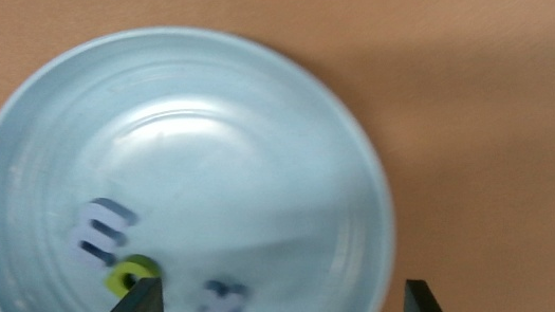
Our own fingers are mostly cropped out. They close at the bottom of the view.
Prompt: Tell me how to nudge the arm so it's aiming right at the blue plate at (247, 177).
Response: Left 2.1 centimetres / up 4.3 centimetres

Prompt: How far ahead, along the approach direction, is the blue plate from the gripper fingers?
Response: 4.9 centimetres

